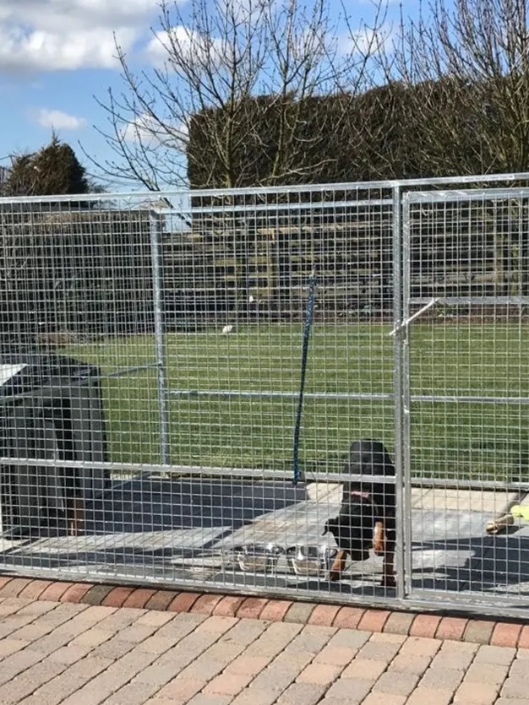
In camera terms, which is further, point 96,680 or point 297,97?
point 297,97

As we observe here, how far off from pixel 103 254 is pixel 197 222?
65cm

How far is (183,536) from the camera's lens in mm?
5887

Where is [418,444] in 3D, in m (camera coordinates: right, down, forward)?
(1.27, 0.76, 8.02)

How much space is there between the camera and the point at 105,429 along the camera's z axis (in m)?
6.80

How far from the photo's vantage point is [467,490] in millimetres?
6767

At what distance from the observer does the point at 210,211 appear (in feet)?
16.7

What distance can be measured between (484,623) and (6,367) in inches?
126

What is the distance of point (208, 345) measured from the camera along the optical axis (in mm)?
6712

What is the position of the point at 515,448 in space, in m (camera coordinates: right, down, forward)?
(2.15, 0.82, 8.30)

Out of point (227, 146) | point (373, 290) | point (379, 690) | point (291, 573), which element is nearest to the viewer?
point (379, 690)

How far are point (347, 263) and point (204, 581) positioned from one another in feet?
6.85

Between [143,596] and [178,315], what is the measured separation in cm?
283

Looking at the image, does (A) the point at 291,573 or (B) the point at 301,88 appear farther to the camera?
(B) the point at 301,88

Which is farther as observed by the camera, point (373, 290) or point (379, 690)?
point (373, 290)

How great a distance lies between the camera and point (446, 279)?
5.62 m

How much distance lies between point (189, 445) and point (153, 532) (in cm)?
71

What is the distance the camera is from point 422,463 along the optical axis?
24.3 ft

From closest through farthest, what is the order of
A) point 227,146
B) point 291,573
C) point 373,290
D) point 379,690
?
point 379,690
point 291,573
point 373,290
point 227,146

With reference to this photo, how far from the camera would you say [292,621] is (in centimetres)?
446

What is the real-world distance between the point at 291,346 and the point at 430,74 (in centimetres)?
1447

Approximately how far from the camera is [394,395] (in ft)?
14.8

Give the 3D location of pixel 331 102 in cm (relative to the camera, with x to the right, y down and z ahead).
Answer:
(128, -474, 1877)
